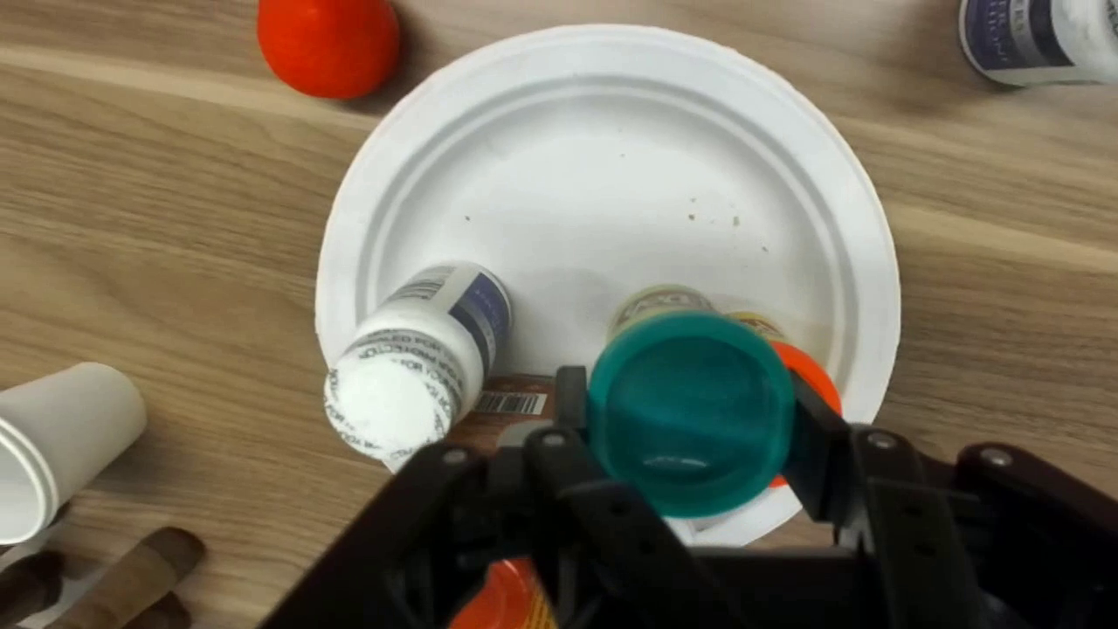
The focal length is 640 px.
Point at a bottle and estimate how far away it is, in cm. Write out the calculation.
Pixel: (428, 349)
Endpoints: (373, 312), (472, 408)
Apparent span = sqrt((472 - 373)^2 + (408 - 312)^2) = 138 px
Real span ≈ 4.4 cm
Depth = focal length * real span / apparent span = 640 * 4.4 / 138 = 20.4 cm
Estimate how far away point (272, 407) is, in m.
0.302
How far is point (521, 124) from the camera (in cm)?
23.2
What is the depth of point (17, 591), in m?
0.333
